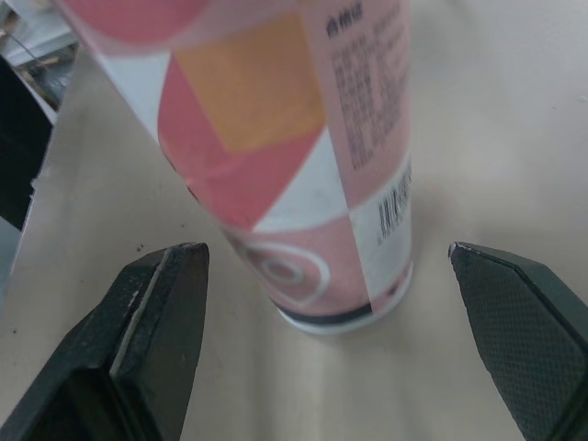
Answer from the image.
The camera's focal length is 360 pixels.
Query: Which of these two is further from the camera: point (215, 144), point (375, 330)? Answer in a sentence.
Result: Between point (215, 144) and point (375, 330), the greater distance from the camera belongs to point (375, 330).
Query: Measure the straight-line distance from point (379, 264) to the tube @ (303, 155). A rough figure will do. Answer in a sentence.
Result: The vector from point (379, 264) to the tube @ (303, 155) has a length of 5 centimeters.
Query: How far does the tube @ (303, 155) lie from the point of view of this shot? A rough figure will do. Answer in a sentence.
Result: The camera's distance to the tube @ (303, 155) comes out to 7 centimeters.
Query: Is it point (288, 363) or point (379, 264) that's closer to the camera? Answer in a sentence.
Result: Comparing point (288, 363) with point (379, 264), the nearer to the camera is point (379, 264).
Query: Which one is deeper in the image, point (205, 252) or point (537, 272)? Answer in a sentence.
Result: Of point (537, 272) and point (205, 252), the more remote from the camera is point (205, 252).
Query: How far into the scene is point (540, 326), counting from the camera? A rough figure will do. Answer in a sentence.
Result: Seen from the camera, point (540, 326) lies at a depth of 7 centimeters.
